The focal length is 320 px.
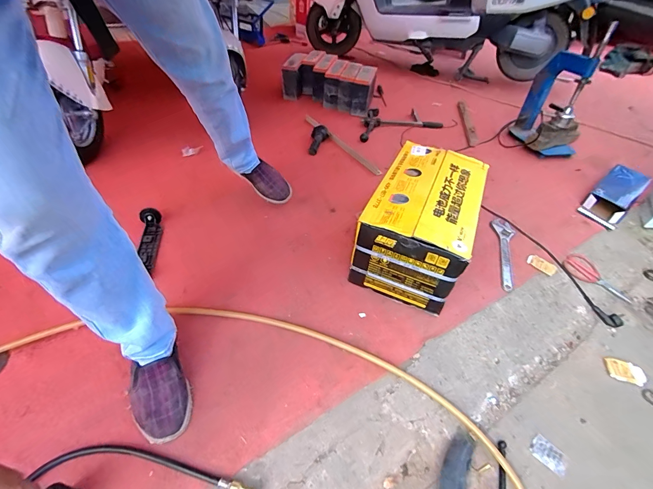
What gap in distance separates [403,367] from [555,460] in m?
0.308

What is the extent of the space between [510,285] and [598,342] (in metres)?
0.230

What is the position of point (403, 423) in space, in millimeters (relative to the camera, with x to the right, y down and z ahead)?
(149, 347, 628)

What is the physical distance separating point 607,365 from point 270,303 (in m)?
0.802

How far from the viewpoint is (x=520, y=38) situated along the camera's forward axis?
2.133m

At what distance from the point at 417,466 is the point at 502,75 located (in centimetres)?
256.7

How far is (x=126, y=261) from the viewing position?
47.4cm

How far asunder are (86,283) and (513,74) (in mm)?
2620

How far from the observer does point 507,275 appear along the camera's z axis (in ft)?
2.967

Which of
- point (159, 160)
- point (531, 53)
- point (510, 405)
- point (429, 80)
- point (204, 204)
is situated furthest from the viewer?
point (429, 80)

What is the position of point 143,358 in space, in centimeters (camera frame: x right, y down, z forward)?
(-33.1, 20.8, 58.7)

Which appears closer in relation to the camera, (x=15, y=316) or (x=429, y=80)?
(x=15, y=316)

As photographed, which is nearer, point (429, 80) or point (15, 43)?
point (15, 43)

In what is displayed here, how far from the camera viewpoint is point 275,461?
57.3 cm

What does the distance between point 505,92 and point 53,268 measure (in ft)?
8.547

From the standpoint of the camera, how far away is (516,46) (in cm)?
215.8

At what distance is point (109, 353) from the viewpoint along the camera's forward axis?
67.6 centimetres

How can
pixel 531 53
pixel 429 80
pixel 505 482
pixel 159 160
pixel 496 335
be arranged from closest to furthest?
1. pixel 505 482
2. pixel 496 335
3. pixel 159 160
4. pixel 531 53
5. pixel 429 80

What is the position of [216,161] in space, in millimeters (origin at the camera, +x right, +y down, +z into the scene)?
(-446, -339, 1312)

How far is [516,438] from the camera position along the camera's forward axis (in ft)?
2.079

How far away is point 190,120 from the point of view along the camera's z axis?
4.354 feet

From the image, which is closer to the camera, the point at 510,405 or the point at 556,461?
the point at 556,461

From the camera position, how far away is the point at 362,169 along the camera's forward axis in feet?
4.362
